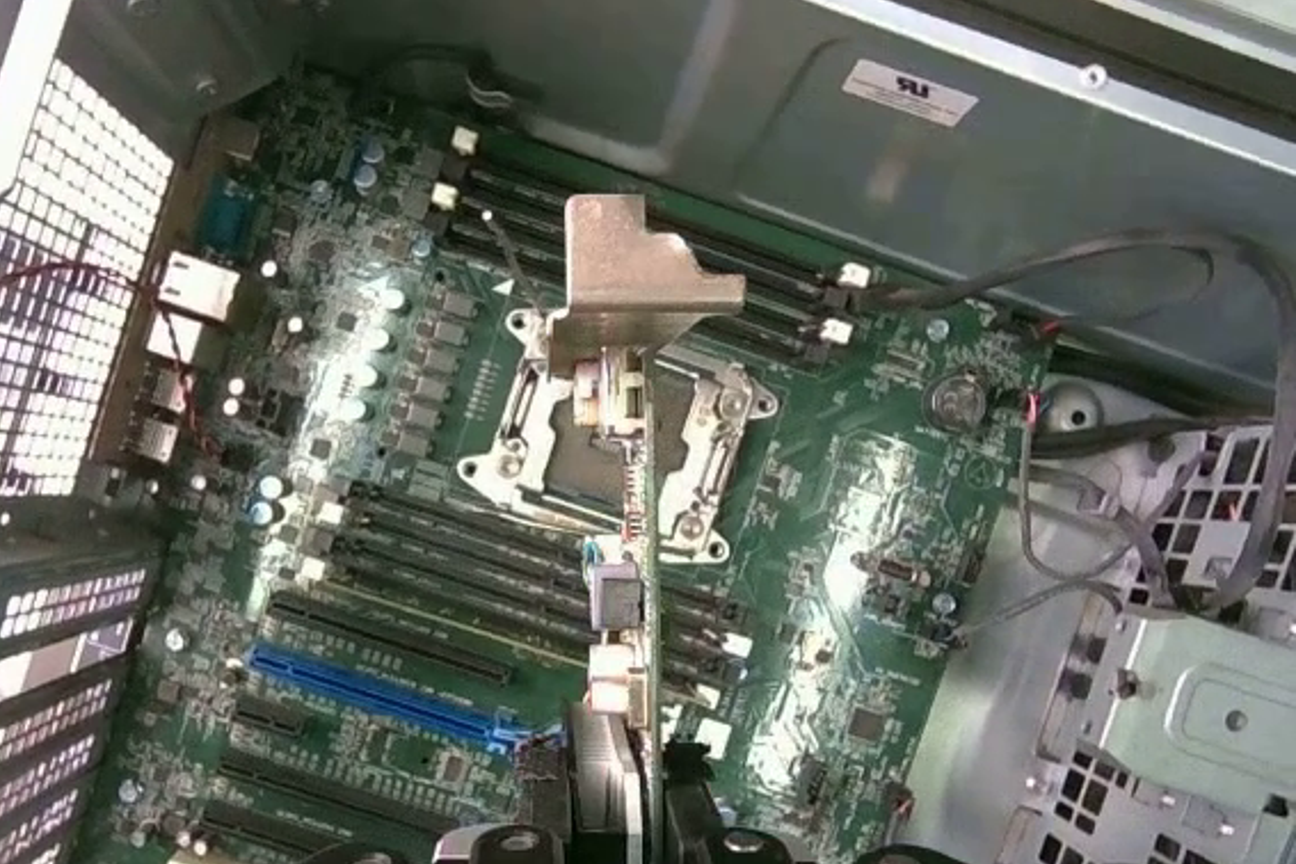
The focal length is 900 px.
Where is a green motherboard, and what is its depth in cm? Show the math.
Position in the image: (364, 632)
Opposite edges: (168, 487), (925, 715)
Span in the image = √((925 − 168)² + (715 − 487)²) = 791 px
Actual span ≈ 29.0 cm
Distance from the camera = focal length × actual span / span in the image = 900 × 29.0 / 791 = 33.0 cm
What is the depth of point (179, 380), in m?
0.305
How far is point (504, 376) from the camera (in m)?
0.325
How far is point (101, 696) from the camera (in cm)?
30.9
